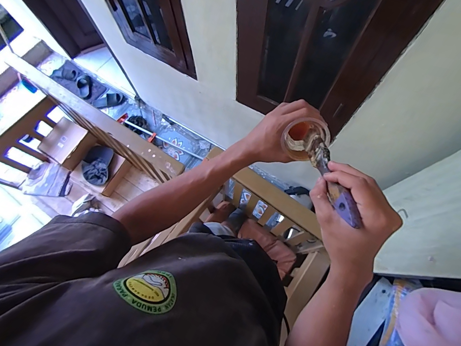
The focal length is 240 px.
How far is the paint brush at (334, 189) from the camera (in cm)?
30.5
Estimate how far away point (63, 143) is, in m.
1.49
